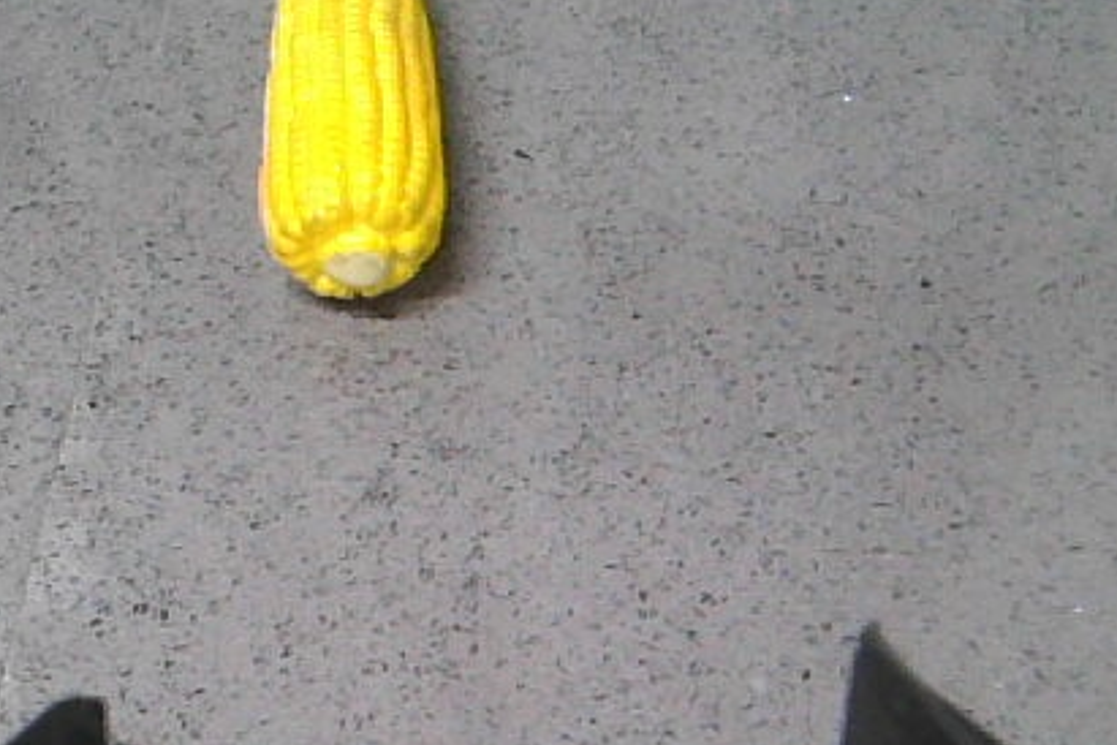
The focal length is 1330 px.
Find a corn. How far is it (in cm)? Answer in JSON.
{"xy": [351, 175], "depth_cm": 35.7}
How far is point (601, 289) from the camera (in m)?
0.39
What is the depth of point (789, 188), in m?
0.41
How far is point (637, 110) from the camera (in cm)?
43.5
